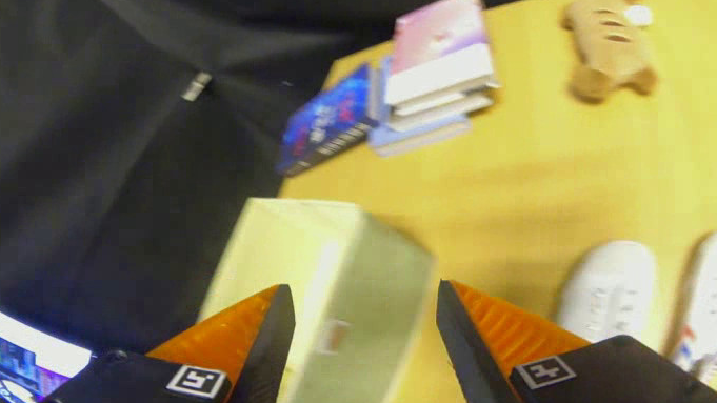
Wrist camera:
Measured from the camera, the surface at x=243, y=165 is 105.5 cm away.
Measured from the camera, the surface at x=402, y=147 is 53.3 cm away.
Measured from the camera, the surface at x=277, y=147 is 111.7 cm away.
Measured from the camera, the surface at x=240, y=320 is 11.6 cm away.
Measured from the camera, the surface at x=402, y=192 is 50.6 cm away.
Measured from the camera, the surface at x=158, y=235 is 90.5 cm away.
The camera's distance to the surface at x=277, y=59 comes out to 96.0 cm.
